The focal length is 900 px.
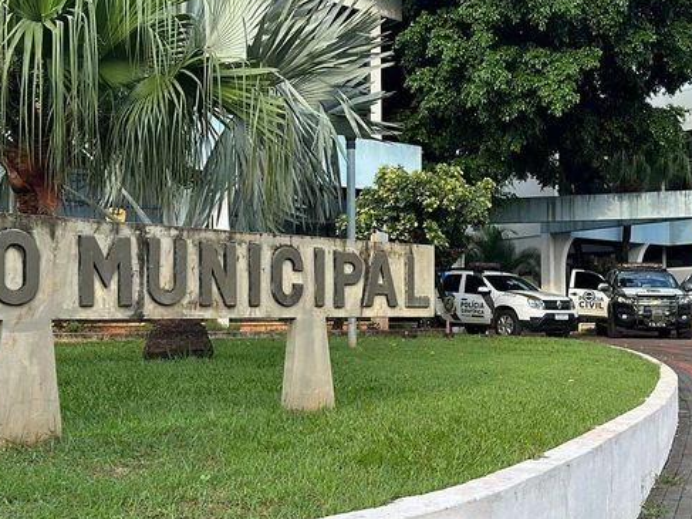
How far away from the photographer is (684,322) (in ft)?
67.0

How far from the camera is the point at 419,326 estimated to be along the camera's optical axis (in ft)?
68.6

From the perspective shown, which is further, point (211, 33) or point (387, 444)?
point (211, 33)

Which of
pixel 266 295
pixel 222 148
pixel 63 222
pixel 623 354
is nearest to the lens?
pixel 63 222

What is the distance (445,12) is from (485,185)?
5.47 metres

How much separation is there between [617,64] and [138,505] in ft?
65.8

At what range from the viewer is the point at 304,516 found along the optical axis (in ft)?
11.0

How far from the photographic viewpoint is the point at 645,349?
17269 mm

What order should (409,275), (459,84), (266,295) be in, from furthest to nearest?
1. (459,84)
2. (409,275)
3. (266,295)

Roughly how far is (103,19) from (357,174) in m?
13.7

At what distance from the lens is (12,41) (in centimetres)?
593

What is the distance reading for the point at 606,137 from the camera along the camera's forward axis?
894 inches

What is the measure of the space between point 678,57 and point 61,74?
18740mm

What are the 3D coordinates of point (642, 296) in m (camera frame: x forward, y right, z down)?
(20.05, 6.67, 0.83)

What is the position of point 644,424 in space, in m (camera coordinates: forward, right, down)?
(5.87, 1.97, 1.09)

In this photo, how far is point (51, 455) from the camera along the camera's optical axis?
14.5 ft

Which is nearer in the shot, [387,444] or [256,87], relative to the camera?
[387,444]

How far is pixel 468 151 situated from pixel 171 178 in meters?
15.7

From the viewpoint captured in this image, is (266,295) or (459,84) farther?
(459,84)

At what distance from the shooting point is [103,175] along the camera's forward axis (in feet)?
25.0

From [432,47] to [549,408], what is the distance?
15.8 meters

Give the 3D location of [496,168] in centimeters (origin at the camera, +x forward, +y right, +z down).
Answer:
(2141, 358, -215)

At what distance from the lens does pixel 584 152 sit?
2315 cm
